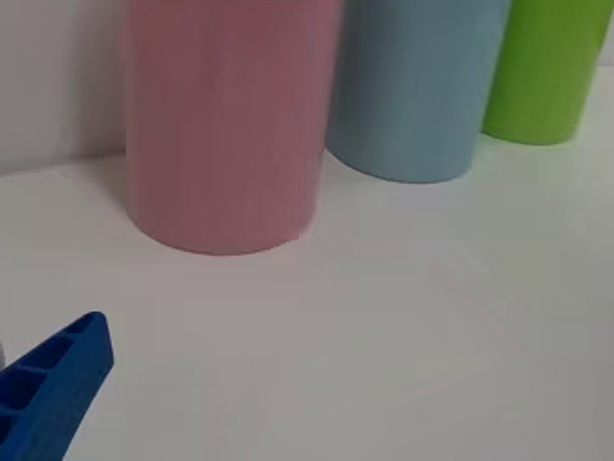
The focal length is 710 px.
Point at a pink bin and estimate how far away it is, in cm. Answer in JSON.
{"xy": [227, 49], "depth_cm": 45.4}
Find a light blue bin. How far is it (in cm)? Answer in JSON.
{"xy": [425, 18], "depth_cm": 59.0}
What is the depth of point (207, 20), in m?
0.445
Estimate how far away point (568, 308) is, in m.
0.508
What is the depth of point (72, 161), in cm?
61.7
